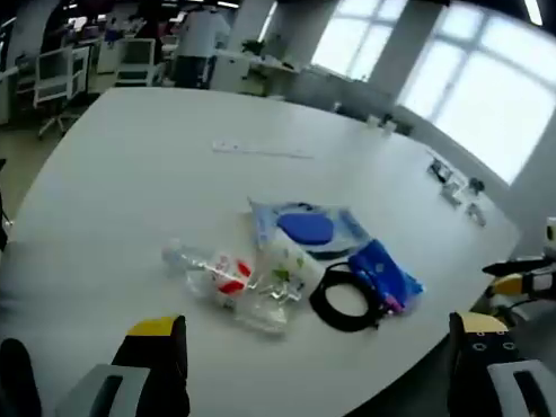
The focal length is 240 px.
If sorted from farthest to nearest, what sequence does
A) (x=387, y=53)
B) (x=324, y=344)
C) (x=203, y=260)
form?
(x=387, y=53), (x=203, y=260), (x=324, y=344)

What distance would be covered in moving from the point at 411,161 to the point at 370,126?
381mm

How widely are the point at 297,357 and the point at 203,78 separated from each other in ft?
10.312

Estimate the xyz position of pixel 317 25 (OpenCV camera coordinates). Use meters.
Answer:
(0.643, -3.724, 3.756)

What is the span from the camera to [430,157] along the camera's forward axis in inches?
54.98

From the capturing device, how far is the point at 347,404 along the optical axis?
0.200 m

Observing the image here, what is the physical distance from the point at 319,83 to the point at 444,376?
2.483 metres

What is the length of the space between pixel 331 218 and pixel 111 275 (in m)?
0.394

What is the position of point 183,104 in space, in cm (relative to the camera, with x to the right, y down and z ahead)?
(-35.2, -37.4, 76.0)

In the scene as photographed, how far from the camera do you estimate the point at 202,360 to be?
0.212 metres

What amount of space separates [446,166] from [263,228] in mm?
1520

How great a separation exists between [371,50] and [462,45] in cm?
146.2

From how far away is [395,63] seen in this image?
8.207 ft

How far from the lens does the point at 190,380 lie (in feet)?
0.620

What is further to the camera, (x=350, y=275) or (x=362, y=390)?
(x=350, y=275)

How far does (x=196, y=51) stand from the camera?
2.127 m

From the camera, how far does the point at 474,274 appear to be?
0.472 m

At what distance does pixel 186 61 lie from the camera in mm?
2220

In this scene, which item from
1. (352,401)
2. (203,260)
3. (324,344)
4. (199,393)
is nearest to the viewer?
(199,393)

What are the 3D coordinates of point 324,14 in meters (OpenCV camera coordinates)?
(0.750, -3.916, 3.555)

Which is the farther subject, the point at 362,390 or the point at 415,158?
the point at 415,158

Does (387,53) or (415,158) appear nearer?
(415,158)

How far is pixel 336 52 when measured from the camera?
136.39 inches
